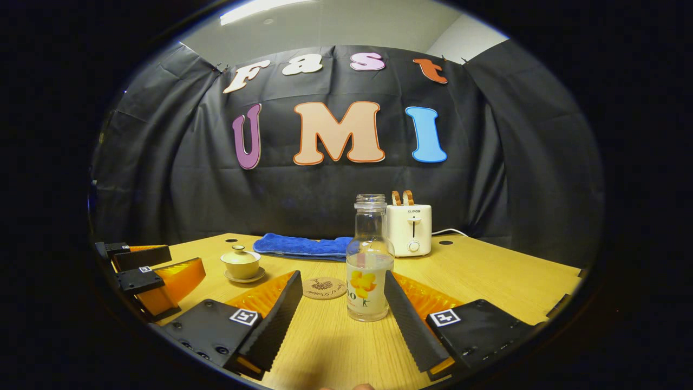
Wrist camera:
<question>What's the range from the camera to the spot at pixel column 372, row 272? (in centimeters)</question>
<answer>approx. 19 cm</answer>
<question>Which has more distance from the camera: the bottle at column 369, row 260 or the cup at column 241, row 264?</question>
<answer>the cup</answer>
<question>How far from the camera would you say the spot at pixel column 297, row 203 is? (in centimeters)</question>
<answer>approx. 70 cm</answer>
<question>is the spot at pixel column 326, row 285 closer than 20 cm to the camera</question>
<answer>no</answer>
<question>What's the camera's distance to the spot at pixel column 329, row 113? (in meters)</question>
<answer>approx. 0.66 m</answer>
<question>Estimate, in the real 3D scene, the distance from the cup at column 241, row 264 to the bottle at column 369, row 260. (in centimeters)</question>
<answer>approx. 26 cm</answer>
